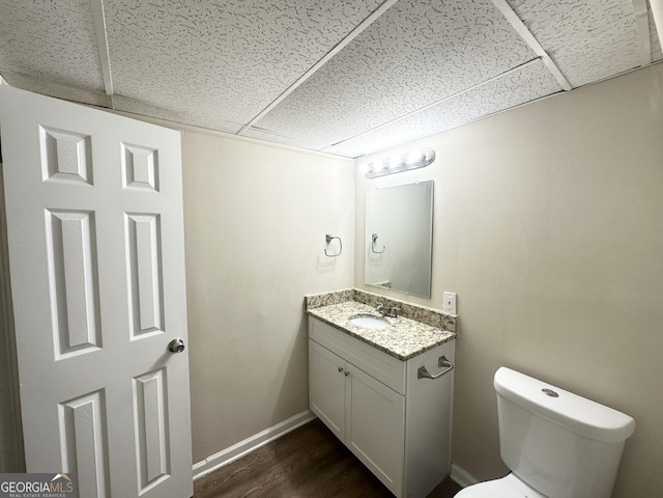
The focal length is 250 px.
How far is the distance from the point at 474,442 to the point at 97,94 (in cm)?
263

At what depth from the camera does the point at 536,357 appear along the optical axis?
4.02ft

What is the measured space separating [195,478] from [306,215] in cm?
183

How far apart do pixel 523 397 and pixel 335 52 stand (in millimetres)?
1564

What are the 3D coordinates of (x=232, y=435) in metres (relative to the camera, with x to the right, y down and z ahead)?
(-0.67, 1.25, 1.70)

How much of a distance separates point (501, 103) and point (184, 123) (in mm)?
1686

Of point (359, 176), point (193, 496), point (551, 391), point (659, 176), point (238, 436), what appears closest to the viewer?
point (659, 176)

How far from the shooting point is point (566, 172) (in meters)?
1.12

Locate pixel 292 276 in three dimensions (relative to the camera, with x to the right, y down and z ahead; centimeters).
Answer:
(-29, 21, 192)

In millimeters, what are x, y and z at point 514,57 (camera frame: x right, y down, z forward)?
(646, -675, 894)

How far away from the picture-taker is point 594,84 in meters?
1.04

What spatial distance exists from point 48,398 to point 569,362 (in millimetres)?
2130

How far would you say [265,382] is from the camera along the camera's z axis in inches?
72.0

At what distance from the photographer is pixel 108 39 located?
79 centimetres

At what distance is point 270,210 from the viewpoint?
1.78 m

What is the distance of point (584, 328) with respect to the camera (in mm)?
1093

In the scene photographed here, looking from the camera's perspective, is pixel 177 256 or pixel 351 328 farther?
pixel 351 328

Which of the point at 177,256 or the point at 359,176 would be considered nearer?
the point at 177,256

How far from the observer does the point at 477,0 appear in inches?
26.4

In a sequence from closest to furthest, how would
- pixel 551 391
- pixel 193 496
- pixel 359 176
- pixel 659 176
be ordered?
pixel 659 176 < pixel 551 391 < pixel 193 496 < pixel 359 176

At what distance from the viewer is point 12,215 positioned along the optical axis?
2.86 ft

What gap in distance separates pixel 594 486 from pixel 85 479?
1979 mm

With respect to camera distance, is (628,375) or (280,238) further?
(280,238)
